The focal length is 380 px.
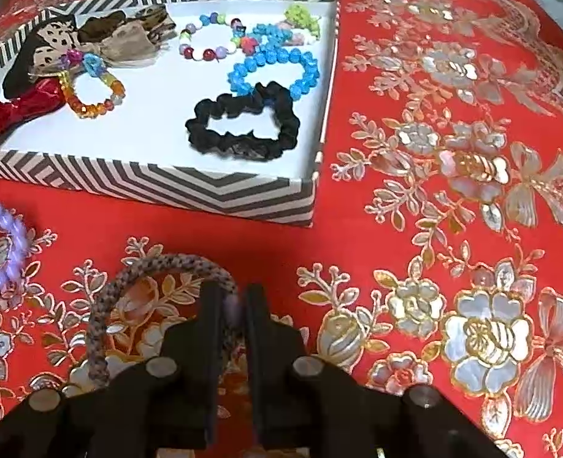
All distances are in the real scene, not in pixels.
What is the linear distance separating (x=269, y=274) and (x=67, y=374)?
11.0cm

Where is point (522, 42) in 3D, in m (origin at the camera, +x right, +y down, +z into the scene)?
(0.248, -0.173, 0.282)

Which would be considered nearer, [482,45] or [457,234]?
[457,234]

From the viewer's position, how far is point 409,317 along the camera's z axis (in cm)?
16.1

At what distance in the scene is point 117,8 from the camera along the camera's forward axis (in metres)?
0.317

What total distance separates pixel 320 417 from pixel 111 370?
121mm

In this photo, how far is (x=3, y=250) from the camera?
7.43 inches

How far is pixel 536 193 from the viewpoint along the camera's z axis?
0.629 ft

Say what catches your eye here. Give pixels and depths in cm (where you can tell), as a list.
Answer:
- red brocade tablecloth (427, 243): 18.0 cm
- grey braided bracelet (145, 298)

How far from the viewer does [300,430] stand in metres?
0.072

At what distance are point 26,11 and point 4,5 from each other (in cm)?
86.9

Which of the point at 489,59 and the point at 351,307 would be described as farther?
the point at 489,59

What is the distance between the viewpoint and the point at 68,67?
0.257m

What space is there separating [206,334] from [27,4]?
68.4cm

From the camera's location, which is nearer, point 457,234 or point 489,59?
point 457,234

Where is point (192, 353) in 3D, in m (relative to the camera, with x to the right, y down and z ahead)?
(-0.020, 0.030, 0.085)

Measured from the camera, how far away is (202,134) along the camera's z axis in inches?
8.18

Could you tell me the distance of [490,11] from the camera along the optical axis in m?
0.314
